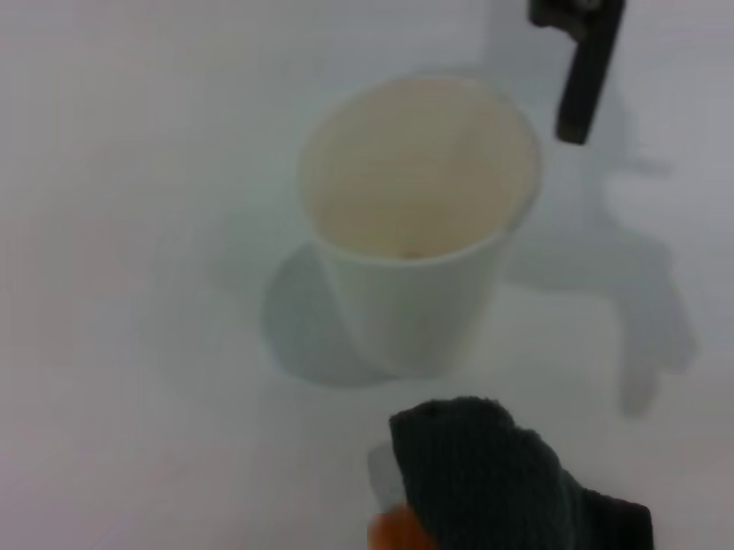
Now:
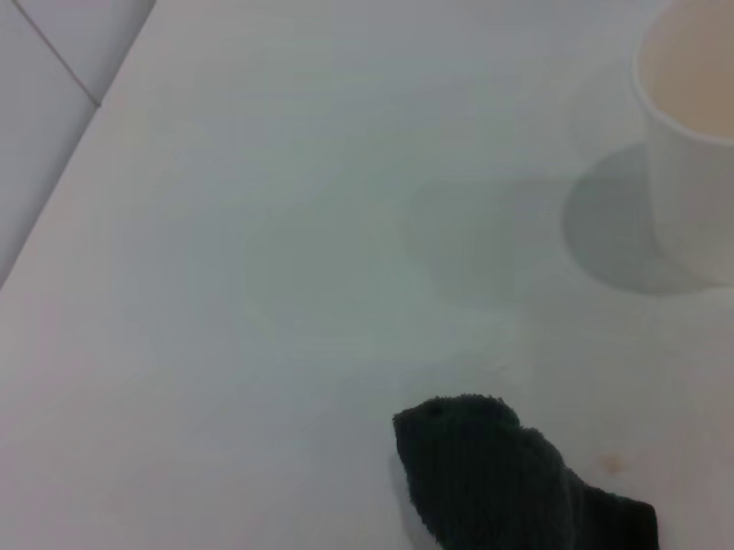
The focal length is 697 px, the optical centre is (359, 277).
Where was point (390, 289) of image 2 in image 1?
[78, 380]
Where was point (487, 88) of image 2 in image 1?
[208, 157]
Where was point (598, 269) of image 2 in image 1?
[296, 357]
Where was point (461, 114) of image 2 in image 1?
[179, 183]
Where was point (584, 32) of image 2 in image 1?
[307, 107]
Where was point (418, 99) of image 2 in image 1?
[135, 163]
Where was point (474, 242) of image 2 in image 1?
[176, 326]
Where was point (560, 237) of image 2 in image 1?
[263, 322]
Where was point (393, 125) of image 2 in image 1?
[105, 190]
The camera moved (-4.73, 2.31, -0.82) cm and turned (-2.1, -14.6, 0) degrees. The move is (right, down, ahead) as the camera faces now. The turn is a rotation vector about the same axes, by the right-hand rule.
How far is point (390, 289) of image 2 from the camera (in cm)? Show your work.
In image 1: (78, 380)
Lens distortion: small
With the camera's turn undone = (78, 380) rotated by (2.1, 14.6, 0) degrees = (270, 348)
Disparity in x = 270 - 390 = -120 px
Pixels from centre = 270 - 359 = -89 px
Depth = (focal length * move right - pixels from centre * move ahead) / disparity = (697 * (-4.73) - (-89) * (-0.82)) / (-120) = (-3296.81 - 72.98) / (-120) = -3369.79 / (-120) = 28.1 cm
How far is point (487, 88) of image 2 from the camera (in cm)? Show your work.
In image 1: (208, 157)
Lens distortion: small
With the camera's turn undone = (208, 157) rotated by (2.1, 14.6, 0) degrees = (388, 133)
Disparity in x = 388 - 487 = -99 px
Pixels from centre = 388 - 359 = 29 px
Depth = (focal length * move right - pixels from centre * move ahead) / disparity = (697 * (-4.73) - 29 * (-0.82)) / (-99) = (-3296.81 - (-23.78)) / (-99) = -3273.03 / (-99) = 33.1 cm
